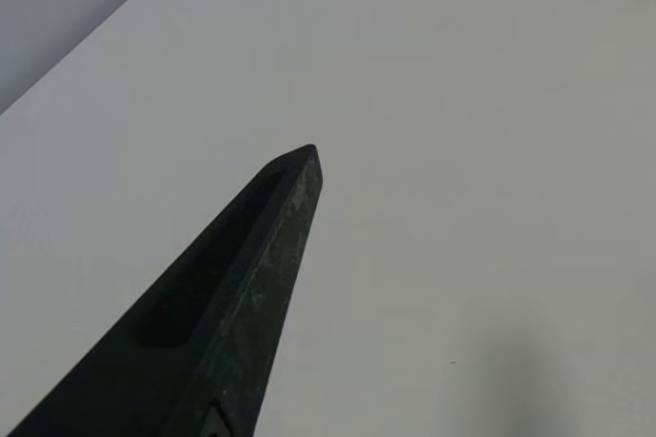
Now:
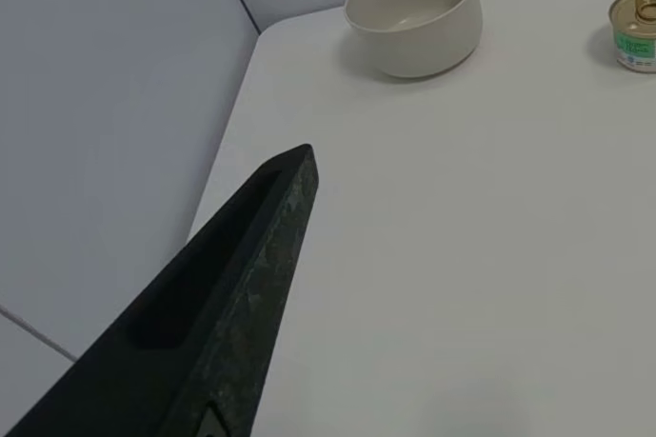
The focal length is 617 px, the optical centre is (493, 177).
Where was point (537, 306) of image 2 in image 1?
[504, 144]
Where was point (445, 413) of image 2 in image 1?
[368, 219]
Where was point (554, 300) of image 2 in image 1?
[525, 143]
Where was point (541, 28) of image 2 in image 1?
out of view
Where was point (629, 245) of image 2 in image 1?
[620, 113]
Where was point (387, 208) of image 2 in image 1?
[351, 39]
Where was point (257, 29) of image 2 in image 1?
out of view
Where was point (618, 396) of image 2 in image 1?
[584, 237]
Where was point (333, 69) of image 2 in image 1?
out of view
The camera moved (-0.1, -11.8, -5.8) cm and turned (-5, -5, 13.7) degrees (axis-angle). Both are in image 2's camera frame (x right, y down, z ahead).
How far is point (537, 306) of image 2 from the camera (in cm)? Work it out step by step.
Same point in image 1: (504, 144)
Lens distortion: small
Without the rotation = (504, 144) rotated by (5, 5, -13.7) degrees = (543, 82)
Disparity in y = 82 - 306 = -224 px
Pixels from centre = 82 - 177 = -95 px
Depth = (focal length * move down - pixels from centre * move ahead) / disparity = (617 * (-11.8) - (-95) * (-5.8)) / (-224) = (-7280.6 - 551) / (-224) = -7831.6 / (-224) = 35.0 cm
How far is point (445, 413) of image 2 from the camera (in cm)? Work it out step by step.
Same point in image 1: (368, 219)
Lens distortion: small
Without the rotation = (368, 219) rotated by (5, 5, -13.7) degrees = (430, 187)
Disparity in y = 187 - 413 = -226 px
Pixels from centre = 187 - 177 = 10 px
Depth = (focal length * move down - pixels from centre * move ahead) / disparity = (617 * (-11.8) - 10 * (-5.8)) / (-226) = (-7280.6 - (-58)) / (-226) = -7222.6 / (-226) = 32.0 cm
